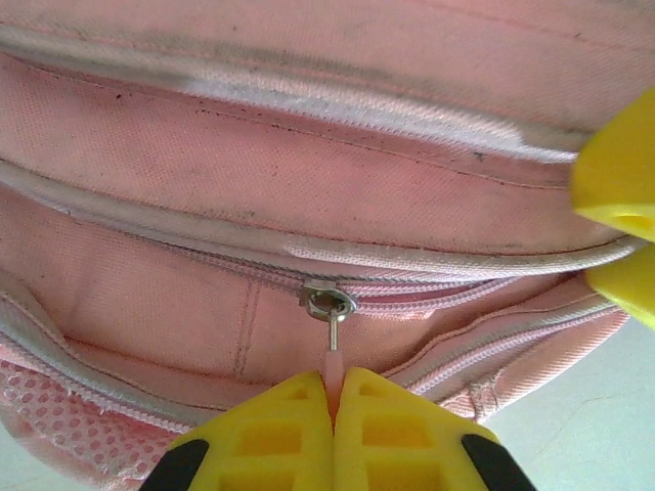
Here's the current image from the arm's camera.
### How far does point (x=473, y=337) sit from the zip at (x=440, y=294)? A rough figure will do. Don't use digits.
Two centimetres.

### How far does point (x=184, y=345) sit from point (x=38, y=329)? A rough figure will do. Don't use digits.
Four centimetres.

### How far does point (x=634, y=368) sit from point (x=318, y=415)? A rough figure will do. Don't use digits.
Twenty-one centimetres.

